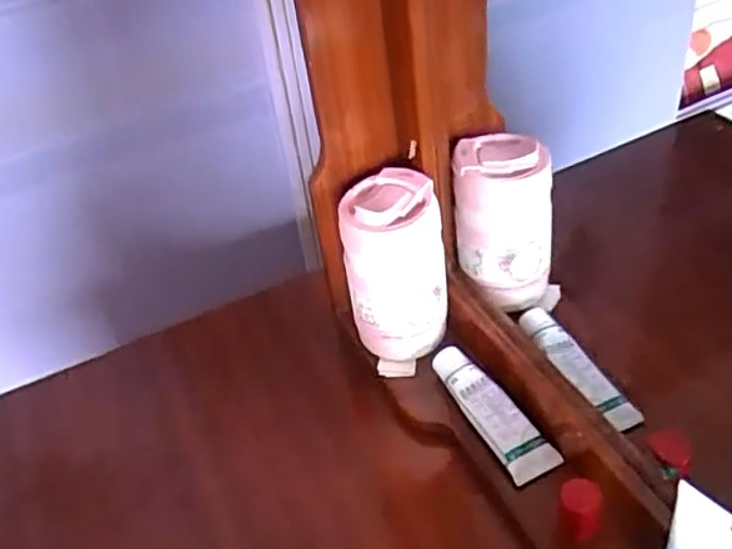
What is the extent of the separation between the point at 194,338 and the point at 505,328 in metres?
0.286

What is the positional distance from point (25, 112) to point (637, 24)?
0.882 meters

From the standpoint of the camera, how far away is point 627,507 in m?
0.517

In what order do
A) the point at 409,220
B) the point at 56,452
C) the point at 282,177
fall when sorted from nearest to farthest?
the point at 409,220
the point at 56,452
the point at 282,177

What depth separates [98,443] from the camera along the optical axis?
63.4 centimetres

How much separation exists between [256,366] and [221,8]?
0.376 metres

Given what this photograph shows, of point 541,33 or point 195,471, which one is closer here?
point 195,471

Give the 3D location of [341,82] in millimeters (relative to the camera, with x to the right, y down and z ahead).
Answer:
(-32, -254, 982)

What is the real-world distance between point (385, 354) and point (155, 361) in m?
0.214

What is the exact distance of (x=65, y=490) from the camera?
611 millimetres

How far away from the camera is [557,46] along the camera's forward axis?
102.5 cm

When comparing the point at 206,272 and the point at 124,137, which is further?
the point at 206,272

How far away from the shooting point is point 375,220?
565 mm

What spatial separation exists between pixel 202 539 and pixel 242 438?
0.085 metres

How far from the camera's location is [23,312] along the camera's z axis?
91.4cm

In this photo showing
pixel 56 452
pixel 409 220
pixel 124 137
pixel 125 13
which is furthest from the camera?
pixel 124 137

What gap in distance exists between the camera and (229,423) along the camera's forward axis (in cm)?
62.6

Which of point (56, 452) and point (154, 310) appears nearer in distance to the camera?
point (56, 452)

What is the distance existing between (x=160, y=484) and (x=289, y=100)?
0.472m

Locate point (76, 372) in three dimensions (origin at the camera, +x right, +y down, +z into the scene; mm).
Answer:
(-270, 91, 690)

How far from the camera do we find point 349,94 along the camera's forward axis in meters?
0.999

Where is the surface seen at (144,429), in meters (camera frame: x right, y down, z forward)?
(-0.190, 0.133, 0.633)

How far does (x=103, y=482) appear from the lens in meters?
0.610
